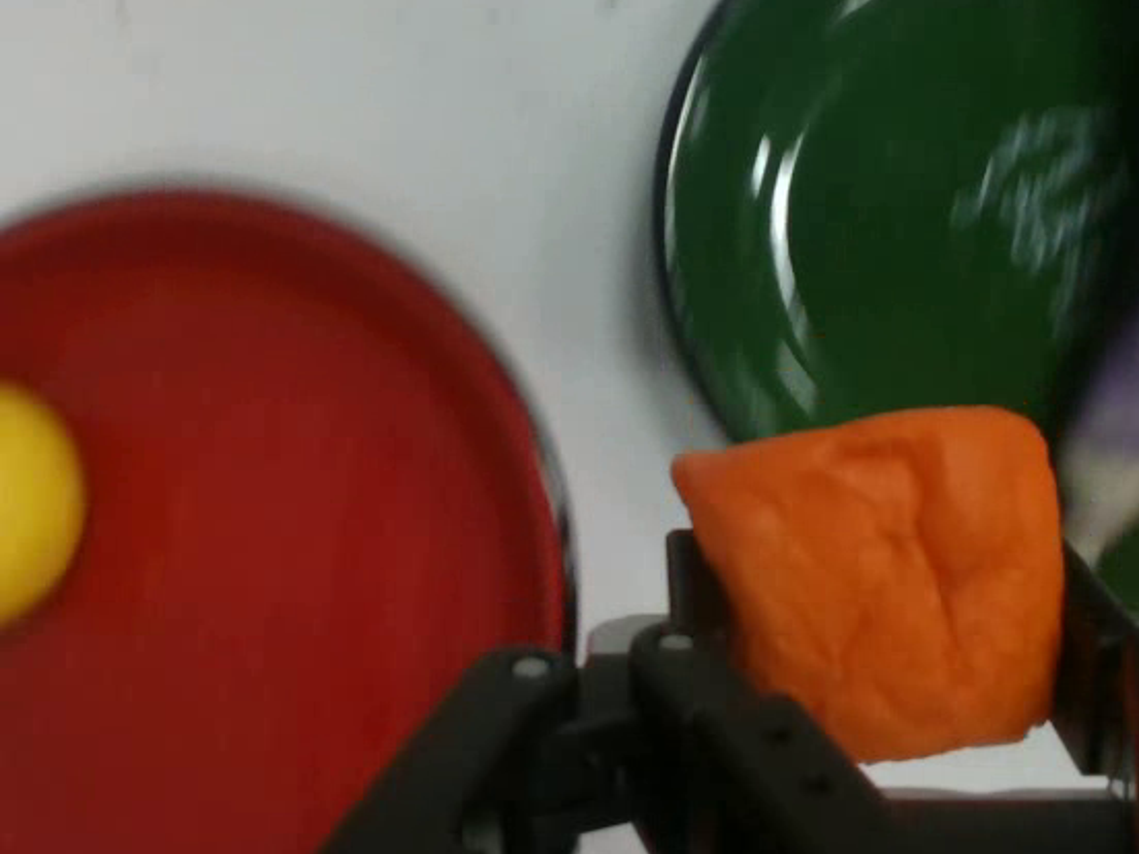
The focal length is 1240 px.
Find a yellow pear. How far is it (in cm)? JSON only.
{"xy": [31, 506], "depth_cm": 34.1}
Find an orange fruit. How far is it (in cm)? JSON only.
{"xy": [886, 580], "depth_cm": 15.2}
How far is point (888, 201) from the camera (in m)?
0.34
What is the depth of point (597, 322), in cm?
35.8
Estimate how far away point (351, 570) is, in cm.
35.3
